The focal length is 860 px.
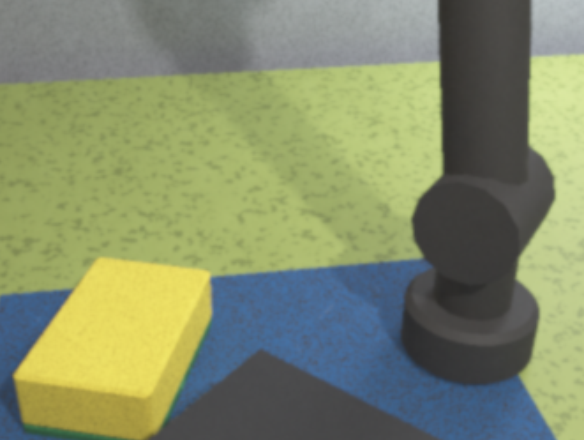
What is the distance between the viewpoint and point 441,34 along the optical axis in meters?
0.40

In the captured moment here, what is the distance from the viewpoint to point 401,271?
562 mm

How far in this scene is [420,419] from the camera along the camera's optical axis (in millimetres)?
446

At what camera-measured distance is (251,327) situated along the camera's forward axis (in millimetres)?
510

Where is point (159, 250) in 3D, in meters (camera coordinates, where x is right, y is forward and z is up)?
(-0.089, 0.580, -0.020)

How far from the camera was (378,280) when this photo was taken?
21.77 inches

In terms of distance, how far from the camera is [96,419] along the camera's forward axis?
1.377 feet

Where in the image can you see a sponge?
(115, 354)

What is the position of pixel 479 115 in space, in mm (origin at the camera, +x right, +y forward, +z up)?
(89, 404, 50)

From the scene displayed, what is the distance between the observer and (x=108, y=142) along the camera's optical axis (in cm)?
72.0

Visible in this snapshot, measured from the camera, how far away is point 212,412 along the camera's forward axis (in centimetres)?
36.0
